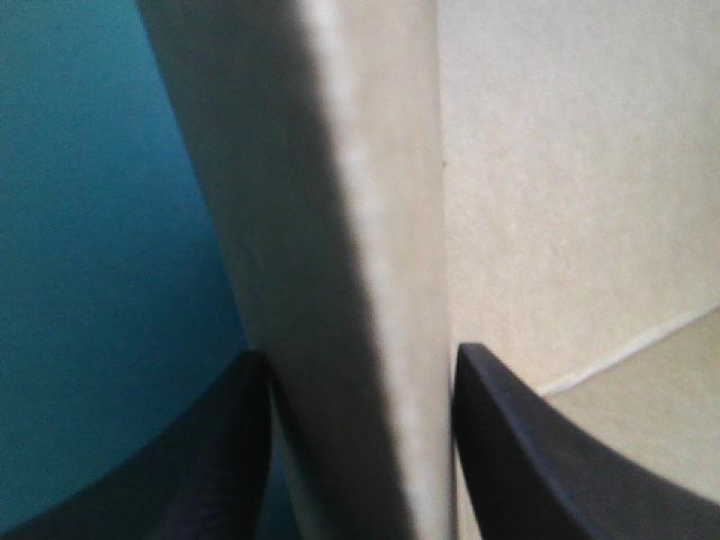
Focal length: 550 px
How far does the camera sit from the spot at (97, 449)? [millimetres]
247 mm

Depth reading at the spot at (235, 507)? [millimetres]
89 mm

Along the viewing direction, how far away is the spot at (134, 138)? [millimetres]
242 mm

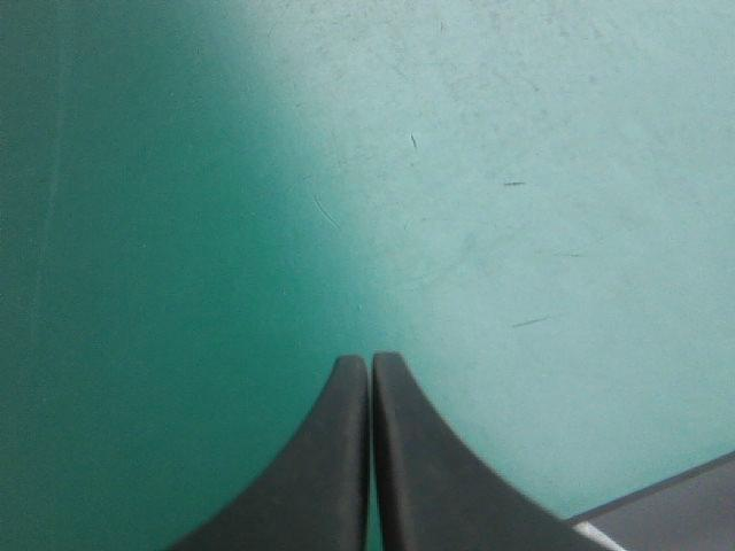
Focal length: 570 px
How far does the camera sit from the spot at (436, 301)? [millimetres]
237 mm

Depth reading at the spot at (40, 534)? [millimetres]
229 mm

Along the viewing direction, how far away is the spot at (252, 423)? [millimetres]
232 mm

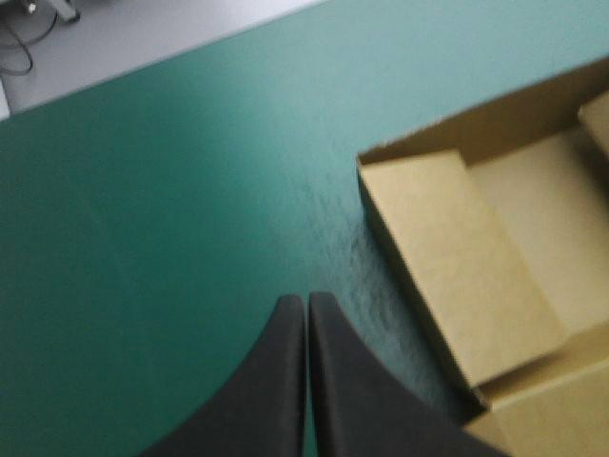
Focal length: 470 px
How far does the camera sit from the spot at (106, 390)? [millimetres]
445 mm

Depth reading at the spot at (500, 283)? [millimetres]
343 mm

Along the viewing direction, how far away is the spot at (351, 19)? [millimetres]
554 mm

